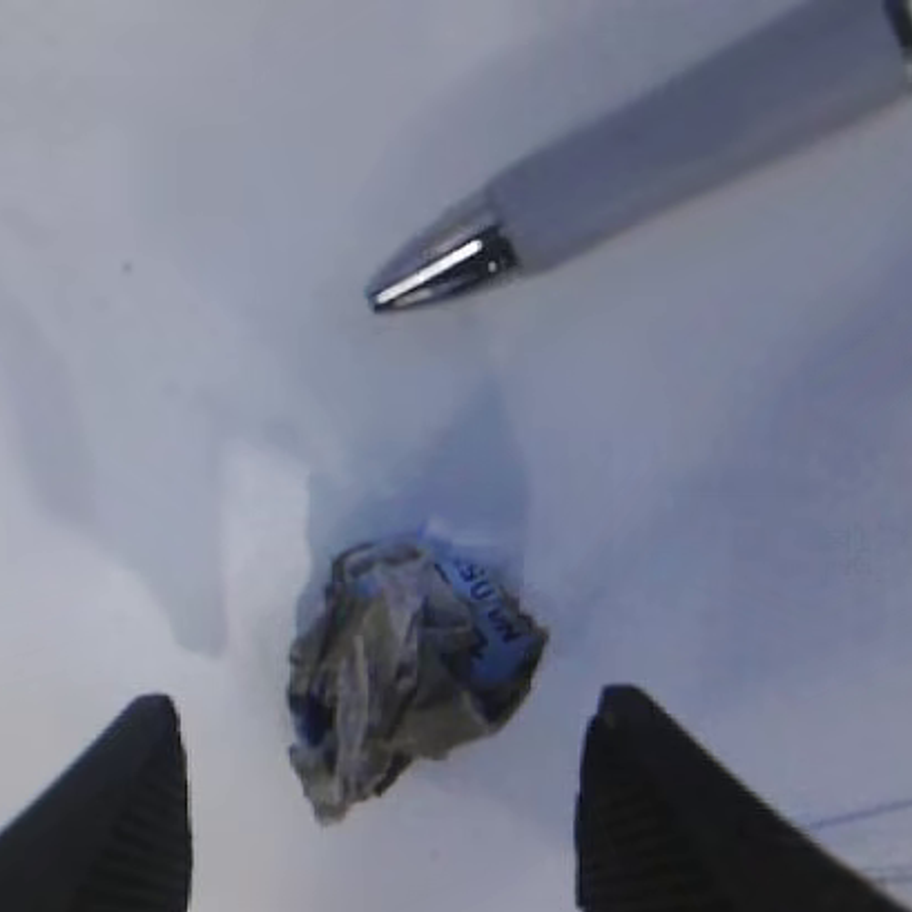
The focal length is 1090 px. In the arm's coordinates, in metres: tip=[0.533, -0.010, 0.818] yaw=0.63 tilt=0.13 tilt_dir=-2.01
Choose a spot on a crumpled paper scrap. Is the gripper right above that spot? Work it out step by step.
Crumpled paper scrap: pixel (404, 672)
Where the gripper would land: (379, 692)
Offset right in the picture: about 0.003 m
Offset up in the picture: about 0.003 m
Picture right, in the arm's axes = (cos(yaw), sin(yaw)) = (cos(0.63), sin(0.63)) = (0.808, 0.589)
Picture up, in the arm's axes = (-sin(yaw), cos(yaw)) = (-0.589, 0.808)
Move = offset right * picture right + offset up * picture up = 0.003 * (0.808, 0.589) + 0.003 * (-0.589, 0.808) = (0.001, 0.004) m
New position = tip + move = (0.533, -0.010) + (0.001, 0.004) = (0.534, -0.006) m
Distance to move = sqrt(0.001^2 + 0.004^2) = 0.004 m
Lined up (within 0.02 m)? 0.004 < 0.02, so yes
